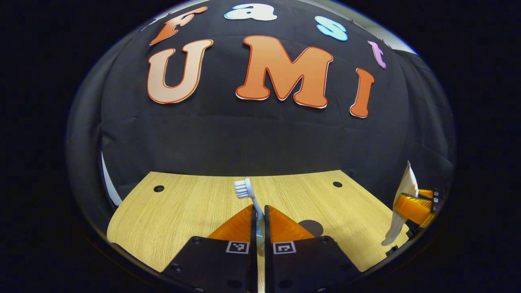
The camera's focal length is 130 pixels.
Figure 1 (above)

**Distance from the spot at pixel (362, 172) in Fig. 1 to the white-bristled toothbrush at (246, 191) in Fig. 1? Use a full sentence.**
The distance from the white-bristled toothbrush at (246, 191) in Fig. 1 to the spot at pixel (362, 172) in Fig. 1 is 75.3cm.

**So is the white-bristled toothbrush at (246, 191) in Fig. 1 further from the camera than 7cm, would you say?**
yes

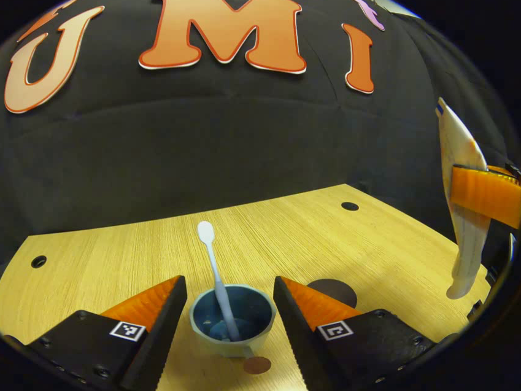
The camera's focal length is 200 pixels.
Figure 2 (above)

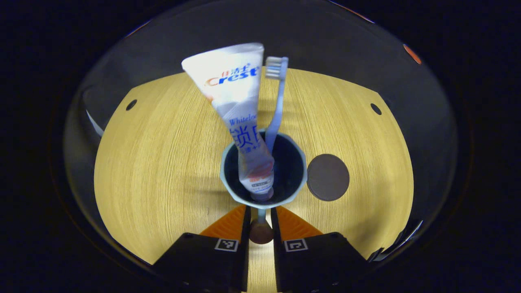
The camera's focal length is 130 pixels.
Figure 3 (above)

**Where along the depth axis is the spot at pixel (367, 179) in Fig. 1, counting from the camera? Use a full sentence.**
The photo places the spot at pixel (367, 179) in Fig. 1 at a depth of 55.9cm.

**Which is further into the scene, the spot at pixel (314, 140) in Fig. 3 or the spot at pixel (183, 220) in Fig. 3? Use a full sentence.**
As for the spot at pixel (314, 140) in Fig. 3 and the spot at pixel (183, 220) in Fig. 3, the farther away is the spot at pixel (314, 140) in Fig. 3.

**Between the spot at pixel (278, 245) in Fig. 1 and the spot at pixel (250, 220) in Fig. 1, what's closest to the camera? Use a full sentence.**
The spot at pixel (278, 245) in Fig. 1 and the spot at pixel (250, 220) in Fig. 1 differ in depth, and the closer of them is the spot at pixel (278, 245) in Fig. 1.

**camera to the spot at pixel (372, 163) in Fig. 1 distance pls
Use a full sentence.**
Judging by eye, the spot at pixel (372, 163) in Fig. 1 is 53.5cm from the camera.

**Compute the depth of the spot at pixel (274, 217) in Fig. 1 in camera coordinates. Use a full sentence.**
The distance between the camera and the spot at pixel (274, 217) in Fig. 1 comes out to 10.8cm.

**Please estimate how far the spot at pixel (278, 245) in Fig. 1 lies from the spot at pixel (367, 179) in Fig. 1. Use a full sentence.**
The Euclidean distance from the spot at pixel (278, 245) in Fig. 1 to the spot at pixel (367, 179) in Fig. 1 measures 81.2cm.

